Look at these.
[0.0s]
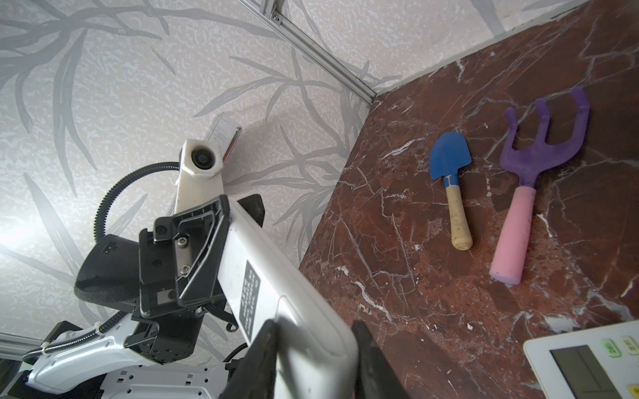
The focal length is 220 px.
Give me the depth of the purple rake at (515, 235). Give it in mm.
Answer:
241 mm.
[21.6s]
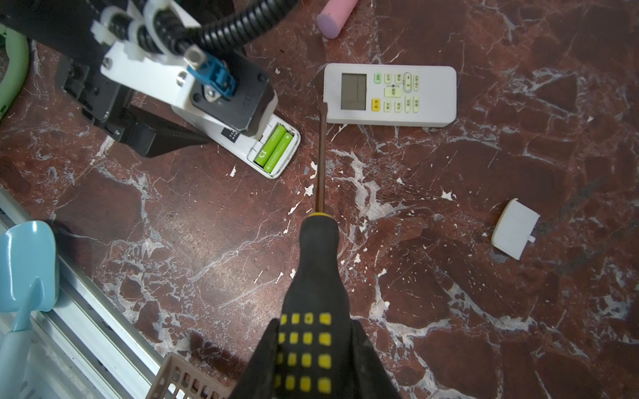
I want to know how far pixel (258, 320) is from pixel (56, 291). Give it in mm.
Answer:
204 mm.
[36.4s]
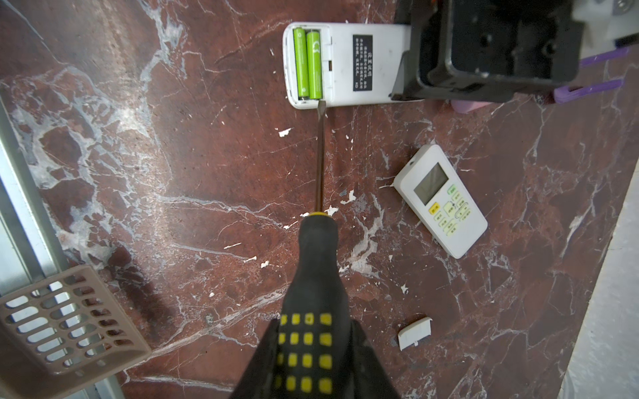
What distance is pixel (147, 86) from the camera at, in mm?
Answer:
161 mm.
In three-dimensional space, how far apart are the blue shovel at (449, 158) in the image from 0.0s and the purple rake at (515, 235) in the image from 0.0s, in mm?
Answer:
159 mm.
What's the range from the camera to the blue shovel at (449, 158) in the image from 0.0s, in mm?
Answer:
366 mm.
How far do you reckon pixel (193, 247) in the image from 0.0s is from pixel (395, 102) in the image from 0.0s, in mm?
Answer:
597 mm.
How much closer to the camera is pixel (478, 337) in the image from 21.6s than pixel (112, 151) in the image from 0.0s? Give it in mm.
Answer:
365 mm.
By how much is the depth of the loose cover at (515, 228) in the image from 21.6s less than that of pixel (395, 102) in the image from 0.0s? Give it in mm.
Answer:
373 mm.
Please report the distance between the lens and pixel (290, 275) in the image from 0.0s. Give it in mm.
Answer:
97 mm.
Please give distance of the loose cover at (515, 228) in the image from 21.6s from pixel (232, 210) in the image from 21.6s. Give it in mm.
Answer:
287 mm.
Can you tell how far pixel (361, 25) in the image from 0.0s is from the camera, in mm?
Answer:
544 mm.
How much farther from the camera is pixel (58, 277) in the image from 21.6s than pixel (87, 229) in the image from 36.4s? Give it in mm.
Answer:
55 mm.
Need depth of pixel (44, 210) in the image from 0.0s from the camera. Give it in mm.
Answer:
562 mm.
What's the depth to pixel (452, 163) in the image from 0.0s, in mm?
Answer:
357 mm.
